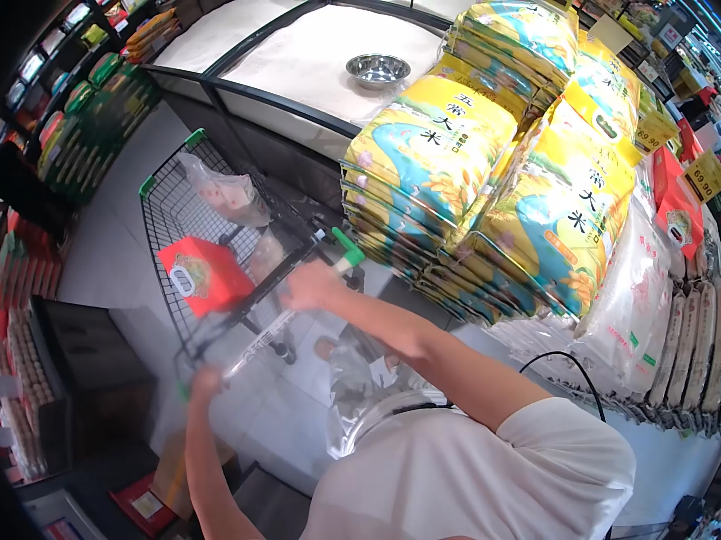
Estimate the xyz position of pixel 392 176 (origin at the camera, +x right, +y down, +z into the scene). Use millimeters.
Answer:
(67, -201, 572)

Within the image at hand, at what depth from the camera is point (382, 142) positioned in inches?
22.33

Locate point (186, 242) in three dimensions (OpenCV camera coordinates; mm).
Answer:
(-583, -98, 795)

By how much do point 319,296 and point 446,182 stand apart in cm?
34.9

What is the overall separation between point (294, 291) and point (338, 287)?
8.4 centimetres

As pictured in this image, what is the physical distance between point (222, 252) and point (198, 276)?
0.315 meters

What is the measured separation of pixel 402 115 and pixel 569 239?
1.505ft

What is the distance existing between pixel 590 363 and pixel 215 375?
1.080 m

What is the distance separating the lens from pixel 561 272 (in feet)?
1.376

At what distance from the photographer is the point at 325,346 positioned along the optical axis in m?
1.457

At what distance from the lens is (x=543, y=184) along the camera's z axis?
0.421 m

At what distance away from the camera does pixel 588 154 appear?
40.4 centimetres

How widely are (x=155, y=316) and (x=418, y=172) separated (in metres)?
1.672

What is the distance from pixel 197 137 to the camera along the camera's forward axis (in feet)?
2.935

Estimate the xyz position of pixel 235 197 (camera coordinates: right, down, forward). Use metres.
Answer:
(-0.394, -0.230, 0.791)

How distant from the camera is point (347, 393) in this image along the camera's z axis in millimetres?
727

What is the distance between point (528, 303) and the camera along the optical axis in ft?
1.906

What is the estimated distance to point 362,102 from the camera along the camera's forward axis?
80.0 centimetres
